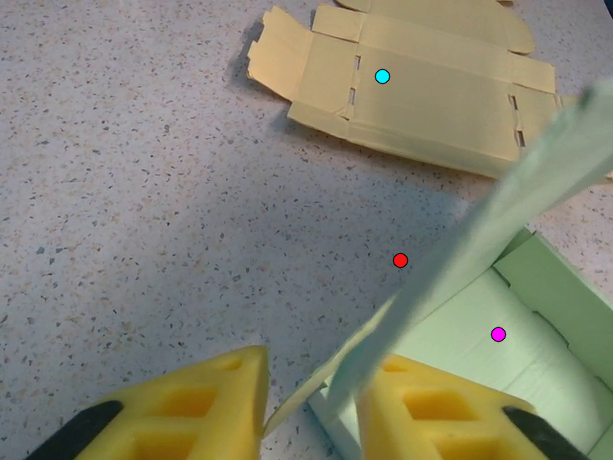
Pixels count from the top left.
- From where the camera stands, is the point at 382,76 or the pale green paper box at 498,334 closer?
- The pale green paper box at 498,334, it seems.
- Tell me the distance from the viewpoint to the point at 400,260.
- Estimated at 23.2 centimetres.
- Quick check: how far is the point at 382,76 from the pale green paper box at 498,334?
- That's roughly 22.3 centimetres.
